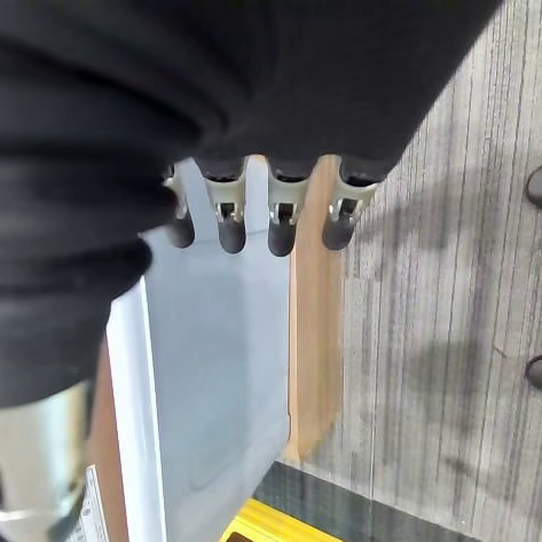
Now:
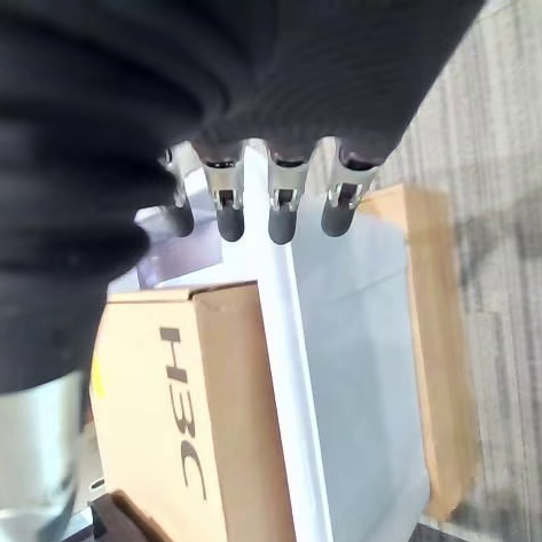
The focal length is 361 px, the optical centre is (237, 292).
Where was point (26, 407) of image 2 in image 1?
on the gripper
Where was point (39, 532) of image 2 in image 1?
on the gripper
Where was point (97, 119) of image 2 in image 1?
on the gripper
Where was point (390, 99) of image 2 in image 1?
on the gripper
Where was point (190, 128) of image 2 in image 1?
on the gripper
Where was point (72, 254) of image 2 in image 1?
on the gripper
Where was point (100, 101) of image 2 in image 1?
on the gripper
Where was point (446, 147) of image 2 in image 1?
hidden
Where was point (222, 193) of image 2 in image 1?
on the gripper
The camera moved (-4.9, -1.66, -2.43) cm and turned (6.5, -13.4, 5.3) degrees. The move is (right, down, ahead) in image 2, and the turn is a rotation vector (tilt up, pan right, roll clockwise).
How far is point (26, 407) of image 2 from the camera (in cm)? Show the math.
Match in image 1: it moves with the camera, so can't triangulate
Depth ≈ 6.6 cm
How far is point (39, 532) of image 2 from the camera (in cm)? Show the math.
Match in image 1: it moves with the camera, so can't triangulate
Depth ≈ 7.6 cm
